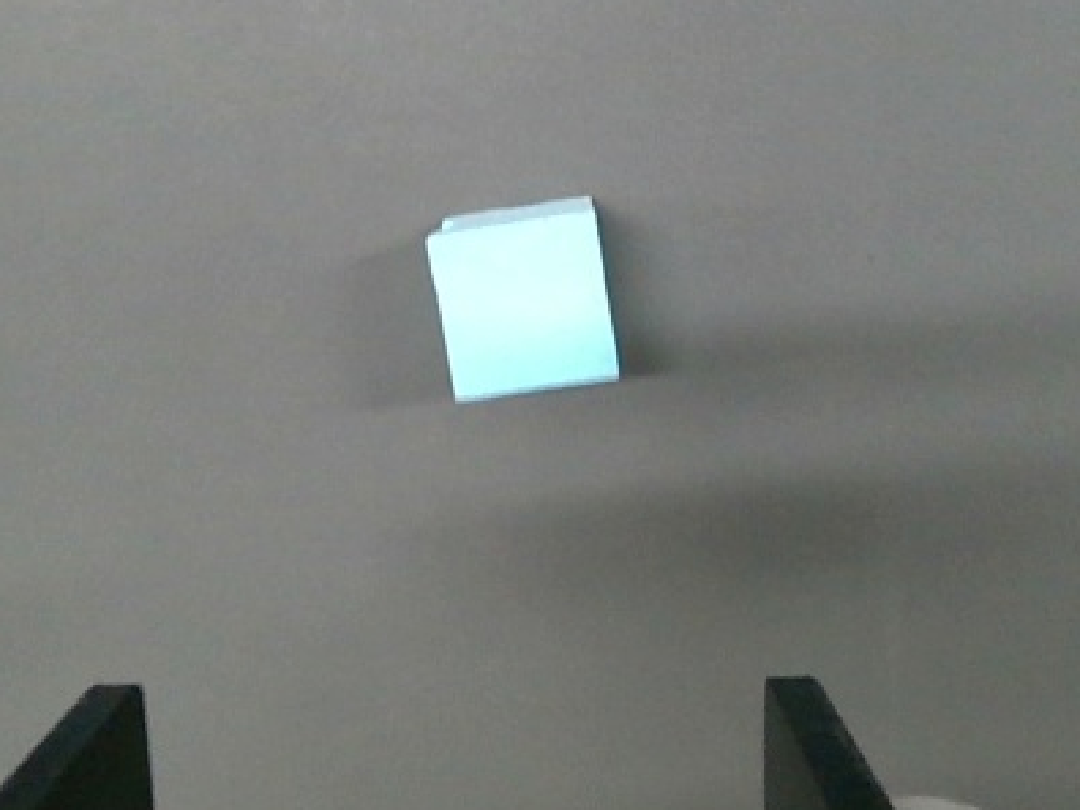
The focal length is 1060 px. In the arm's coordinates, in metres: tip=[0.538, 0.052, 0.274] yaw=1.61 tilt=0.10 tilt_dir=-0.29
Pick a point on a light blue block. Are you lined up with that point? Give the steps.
Light blue block: pixel (525, 301)
Going straight down, the gripper lands at: (523, 379)
Gap right in the picture ≈ 0.004 m
Gap up in the picture ≈ 0.041 m
Picture right, in the arm's axes = (cos(yaw), sin(yaw)) = (cos(1.61), sin(1.61)) = (-0.039, 0.999)
Picture up, in the arm's axes = (-sin(yaw), cos(yaw)) = (-0.999, -0.039)
Move = gap right × picture right + gap up × picture up = 0.004 × (-0.039, 0.999) + 0.041 × (-0.999, -0.039) = (-0.041, 0.002) m
New position = tip + move = (0.538, 0.052) + (-0.041, 0.002) = (0.497, 0.054) m
Length of the move = √((-0.041)² + 0.002²) = 0.041 m
Lined up (within 0.02 m)? 0.041 ≥ 0.02, so no
